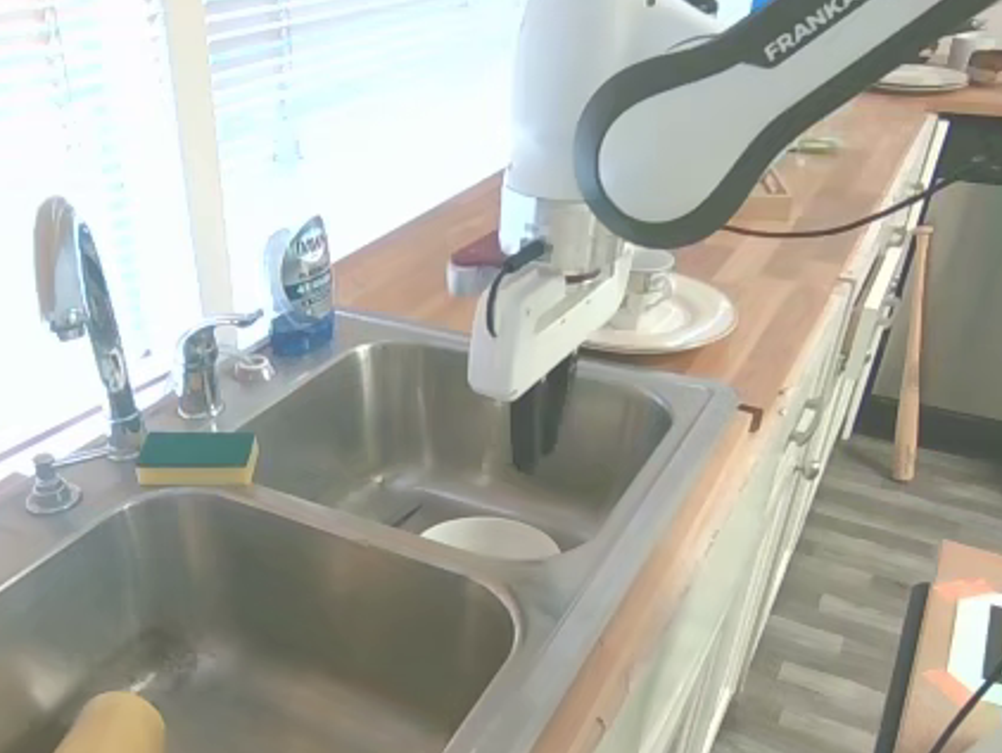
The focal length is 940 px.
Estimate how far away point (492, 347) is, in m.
0.630
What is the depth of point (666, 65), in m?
0.483
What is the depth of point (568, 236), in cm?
62.7
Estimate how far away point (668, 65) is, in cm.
48.3
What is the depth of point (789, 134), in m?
0.472
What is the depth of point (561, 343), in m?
0.689
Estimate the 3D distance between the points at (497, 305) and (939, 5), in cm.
27.4
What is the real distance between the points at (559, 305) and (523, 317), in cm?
6.4
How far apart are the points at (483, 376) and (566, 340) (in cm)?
9.2
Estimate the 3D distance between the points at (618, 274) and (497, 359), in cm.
18.0
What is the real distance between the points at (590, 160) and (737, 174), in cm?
7.9
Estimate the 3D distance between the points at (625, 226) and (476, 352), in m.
0.142
